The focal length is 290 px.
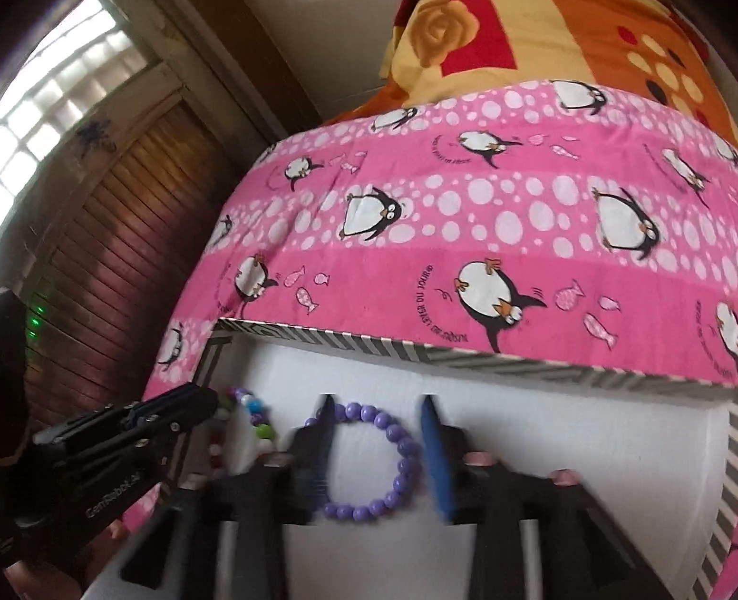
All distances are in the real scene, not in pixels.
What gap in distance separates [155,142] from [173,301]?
26.5cm

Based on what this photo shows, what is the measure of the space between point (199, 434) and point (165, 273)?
0.331 m

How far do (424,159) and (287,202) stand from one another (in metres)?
0.134

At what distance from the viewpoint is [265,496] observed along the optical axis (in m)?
0.054

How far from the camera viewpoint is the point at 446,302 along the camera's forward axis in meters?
0.168

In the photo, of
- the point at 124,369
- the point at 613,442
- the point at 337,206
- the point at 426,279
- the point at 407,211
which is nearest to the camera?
the point at 613,442

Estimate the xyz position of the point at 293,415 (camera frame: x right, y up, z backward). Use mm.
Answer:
(-46, -69, -163)

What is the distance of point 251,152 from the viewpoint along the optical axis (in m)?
0.493

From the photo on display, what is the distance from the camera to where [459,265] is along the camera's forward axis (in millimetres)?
174

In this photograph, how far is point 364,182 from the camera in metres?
0.242

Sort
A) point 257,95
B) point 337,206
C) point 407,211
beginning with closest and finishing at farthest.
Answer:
point 407,211 < point 337,206 < point 257,95

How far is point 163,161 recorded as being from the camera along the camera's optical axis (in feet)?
1.119

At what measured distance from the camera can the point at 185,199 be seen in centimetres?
39.7

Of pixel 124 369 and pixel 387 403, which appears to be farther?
pixel 124 369

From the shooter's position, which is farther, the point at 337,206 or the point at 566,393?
the point at 337,206

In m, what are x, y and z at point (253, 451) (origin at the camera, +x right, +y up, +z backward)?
(-0.075, -0.095, -0.160)

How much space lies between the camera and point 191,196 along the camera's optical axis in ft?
1.334

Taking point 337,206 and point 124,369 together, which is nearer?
point 337,206

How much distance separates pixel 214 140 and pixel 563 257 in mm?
542

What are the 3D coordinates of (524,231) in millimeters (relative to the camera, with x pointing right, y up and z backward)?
(98, 46, -164)

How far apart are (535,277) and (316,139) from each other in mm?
288

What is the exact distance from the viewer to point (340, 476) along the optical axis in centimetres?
13.4

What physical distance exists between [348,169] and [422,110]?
10.3 centimetres
